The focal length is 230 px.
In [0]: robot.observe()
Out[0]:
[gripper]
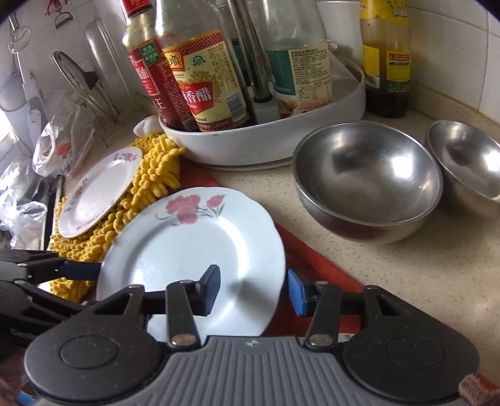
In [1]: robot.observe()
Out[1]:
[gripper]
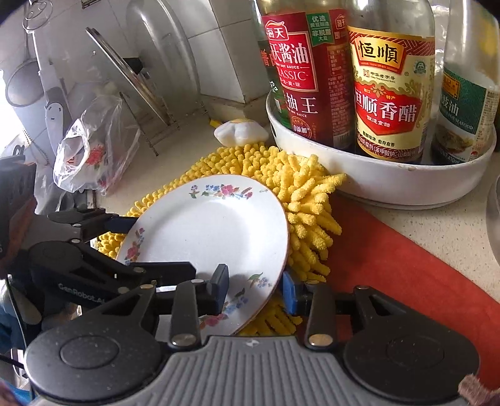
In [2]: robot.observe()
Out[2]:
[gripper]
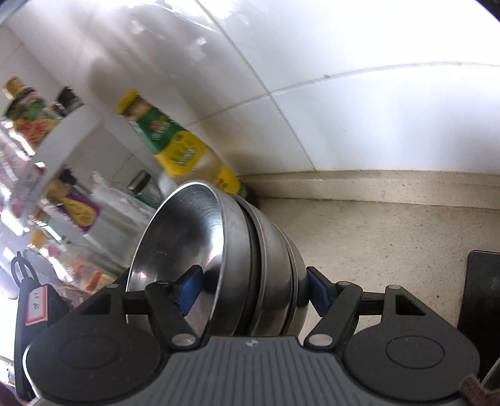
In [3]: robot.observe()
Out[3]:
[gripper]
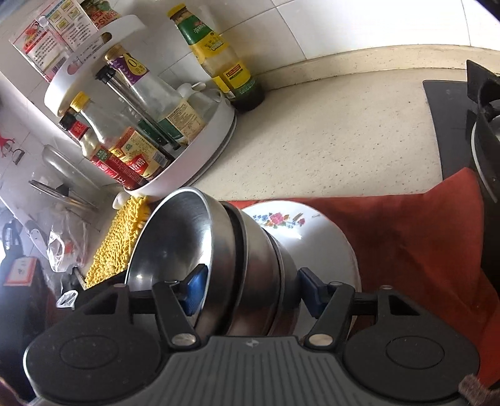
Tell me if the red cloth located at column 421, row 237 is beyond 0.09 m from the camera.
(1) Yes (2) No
(1)
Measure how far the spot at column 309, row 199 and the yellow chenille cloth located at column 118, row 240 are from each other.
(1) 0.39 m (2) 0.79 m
(1)
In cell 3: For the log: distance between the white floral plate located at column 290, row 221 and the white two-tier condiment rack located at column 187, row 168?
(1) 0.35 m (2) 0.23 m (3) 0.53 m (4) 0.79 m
(2)
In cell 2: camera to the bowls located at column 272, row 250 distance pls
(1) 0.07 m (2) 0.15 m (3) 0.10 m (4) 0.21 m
(3)
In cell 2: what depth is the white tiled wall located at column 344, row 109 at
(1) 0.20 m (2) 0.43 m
(1)
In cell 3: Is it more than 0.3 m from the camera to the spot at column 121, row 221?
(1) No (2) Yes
(2)
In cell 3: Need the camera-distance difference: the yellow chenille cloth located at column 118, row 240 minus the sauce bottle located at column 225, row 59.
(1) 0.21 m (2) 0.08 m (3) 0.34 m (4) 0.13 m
(2)
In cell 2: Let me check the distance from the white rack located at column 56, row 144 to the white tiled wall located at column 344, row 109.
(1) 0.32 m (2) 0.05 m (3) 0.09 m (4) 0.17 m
(1)
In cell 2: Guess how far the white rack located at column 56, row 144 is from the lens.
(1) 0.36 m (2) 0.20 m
(2)
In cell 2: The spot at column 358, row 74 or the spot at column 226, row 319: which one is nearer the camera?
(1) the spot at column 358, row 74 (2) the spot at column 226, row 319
(2)
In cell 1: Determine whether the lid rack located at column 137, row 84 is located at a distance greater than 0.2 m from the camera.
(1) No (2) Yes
(2)
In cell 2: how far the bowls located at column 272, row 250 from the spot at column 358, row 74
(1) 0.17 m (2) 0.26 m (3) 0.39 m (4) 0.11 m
(1)
